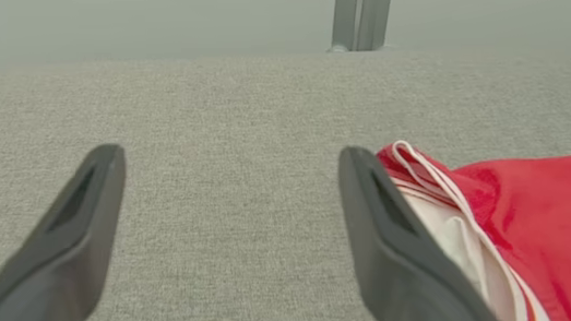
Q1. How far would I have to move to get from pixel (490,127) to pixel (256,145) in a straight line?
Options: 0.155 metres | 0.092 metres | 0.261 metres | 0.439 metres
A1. 0.155 metres

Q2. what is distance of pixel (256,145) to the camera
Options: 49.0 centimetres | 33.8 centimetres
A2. 33.8 centimetres

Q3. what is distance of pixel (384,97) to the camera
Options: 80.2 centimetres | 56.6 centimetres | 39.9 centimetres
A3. 39.9 centimetres

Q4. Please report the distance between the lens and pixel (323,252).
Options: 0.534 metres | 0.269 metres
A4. 0.269 metres

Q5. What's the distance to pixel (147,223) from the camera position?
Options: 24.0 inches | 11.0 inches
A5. 11.0 inches

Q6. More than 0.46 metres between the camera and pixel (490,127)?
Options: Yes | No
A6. No

